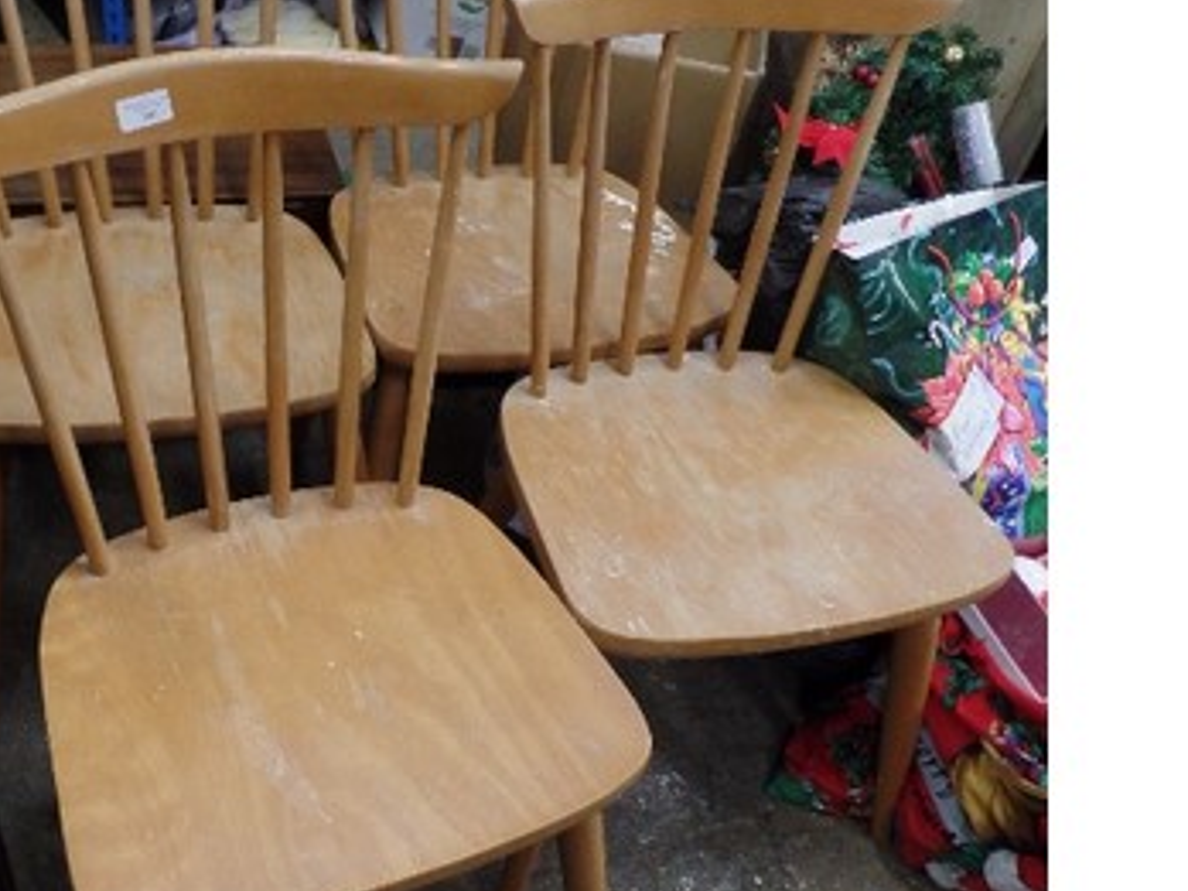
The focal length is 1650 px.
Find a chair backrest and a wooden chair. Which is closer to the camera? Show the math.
Chair backrest: at (175, 131), depth: about 109.5 cm
Wooden chair: at (285, 602), depth: about 122.9 cm
Depths: 109.5 < 122.9
Closer: chair backrest
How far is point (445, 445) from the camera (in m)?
1.943
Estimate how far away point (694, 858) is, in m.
1.541
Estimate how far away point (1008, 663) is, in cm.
141.6
